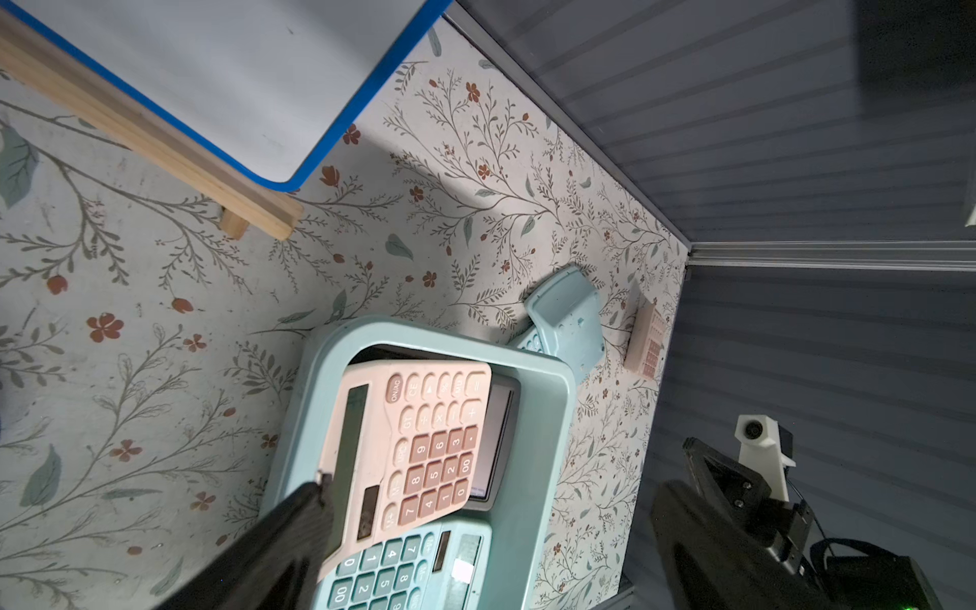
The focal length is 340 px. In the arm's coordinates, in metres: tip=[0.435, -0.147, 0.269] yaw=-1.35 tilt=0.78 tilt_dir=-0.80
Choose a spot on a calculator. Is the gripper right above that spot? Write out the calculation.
Calculator: pixel (398, 460)
Where the gripper would land: (345, 386)
Offset right in the picture ≈ 0.038 m
Offset up in the picture ≈ -0.060 m
Picture right, in the arm's axes = (cos(yaw), sin(yaw)) = (cos(-1.35), sin(-1.35)) = (0.219, -0.976)
Picture up, in the arm's axes = (-sin(yaw), cos(yaw)) = (0.976, 0.219)
Move = offset right × picture right + offset up × picture up = 0.038 × (0.219, -0.976) + (-0.060) × (0.976, 0.219) = (-0.050, -0.050) m
New position = tip + move = (0.435, -0.147) + (-0.050, -0.050) = (0.385, -0.197) m
Length of the move = √((-0.050)² + (-0.050)²) = 0.071 m
Lined up (within 0.02 m)? 0.071 ≥ 0.02, so no
